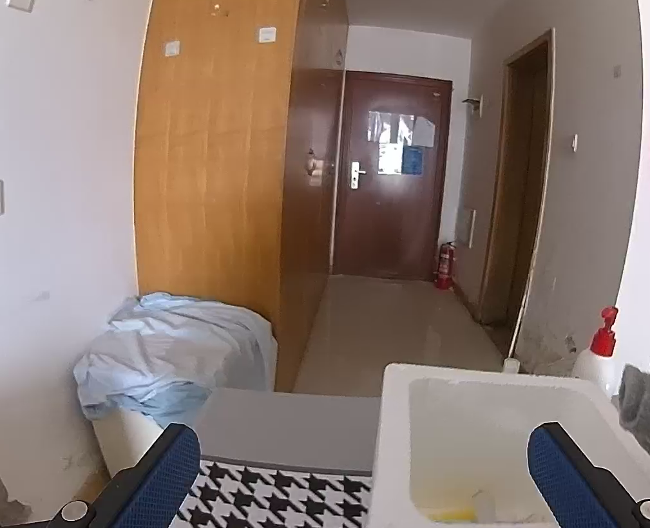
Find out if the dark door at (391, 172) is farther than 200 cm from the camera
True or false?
true
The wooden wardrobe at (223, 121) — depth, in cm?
131.3 cm
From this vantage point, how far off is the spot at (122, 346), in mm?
1135 mm
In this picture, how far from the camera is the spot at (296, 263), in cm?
176.5 cm
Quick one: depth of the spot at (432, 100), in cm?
357.1 cm
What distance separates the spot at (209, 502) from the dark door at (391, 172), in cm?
369.9 cm
